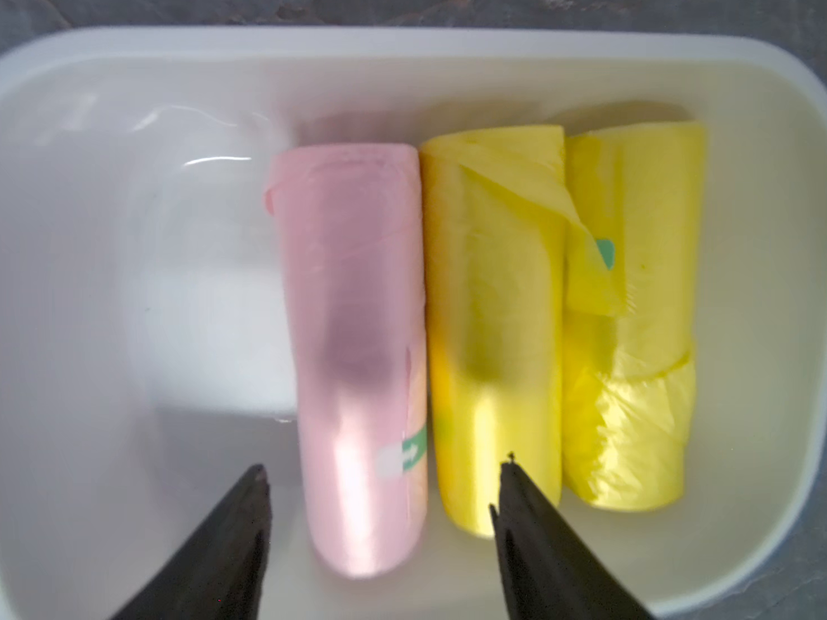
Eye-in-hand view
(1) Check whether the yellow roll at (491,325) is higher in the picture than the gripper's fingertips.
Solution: Yes.
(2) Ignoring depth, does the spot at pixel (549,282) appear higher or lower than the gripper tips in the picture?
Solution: In the picture, the spot at pixel (549,282) appears higher than the gripper tips.
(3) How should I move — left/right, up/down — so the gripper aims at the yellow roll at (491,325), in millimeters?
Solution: Shift 35 millimeters right and 23 millimeters up.
